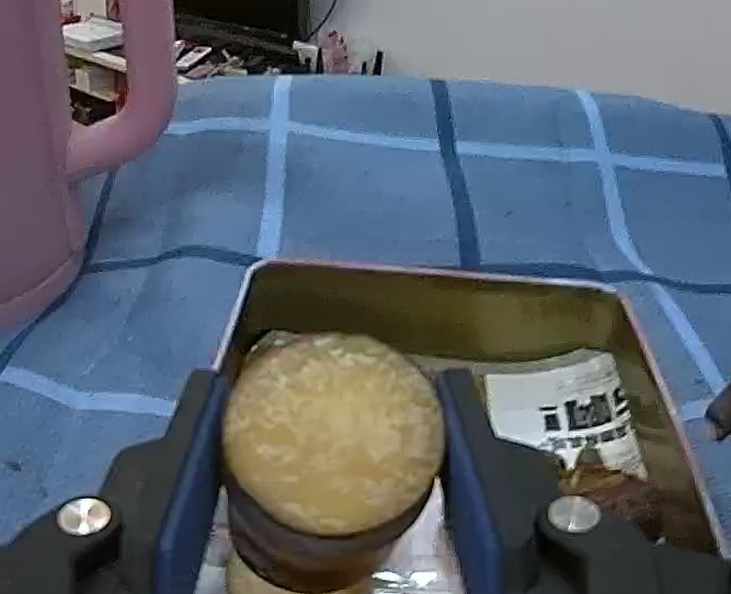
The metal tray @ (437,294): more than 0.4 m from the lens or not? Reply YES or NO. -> NO.
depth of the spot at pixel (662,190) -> Approx. 0.40 m.
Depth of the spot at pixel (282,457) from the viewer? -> Approx. 0.10 m.
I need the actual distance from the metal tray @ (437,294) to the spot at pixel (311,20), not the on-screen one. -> Approx. 1.72 m.
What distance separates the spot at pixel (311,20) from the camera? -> Approx. 1.79 m.
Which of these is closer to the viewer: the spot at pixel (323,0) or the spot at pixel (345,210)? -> The spot at pixel (345,210).
